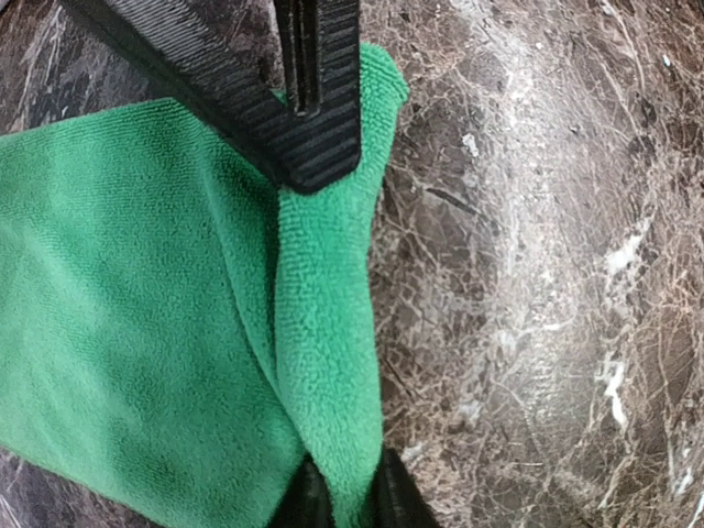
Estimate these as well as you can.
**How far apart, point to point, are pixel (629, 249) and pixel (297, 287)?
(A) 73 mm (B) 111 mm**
B

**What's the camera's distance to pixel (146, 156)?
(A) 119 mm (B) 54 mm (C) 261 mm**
A

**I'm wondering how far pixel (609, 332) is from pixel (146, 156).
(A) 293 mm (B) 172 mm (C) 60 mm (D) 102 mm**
B

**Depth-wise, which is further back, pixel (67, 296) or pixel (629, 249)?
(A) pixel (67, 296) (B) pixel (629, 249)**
A

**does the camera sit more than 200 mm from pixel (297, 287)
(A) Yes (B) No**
B

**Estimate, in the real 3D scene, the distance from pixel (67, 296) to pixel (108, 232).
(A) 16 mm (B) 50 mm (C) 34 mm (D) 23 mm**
C

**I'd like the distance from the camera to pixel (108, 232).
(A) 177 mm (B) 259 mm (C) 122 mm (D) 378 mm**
C

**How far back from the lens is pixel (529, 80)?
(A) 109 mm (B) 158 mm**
A

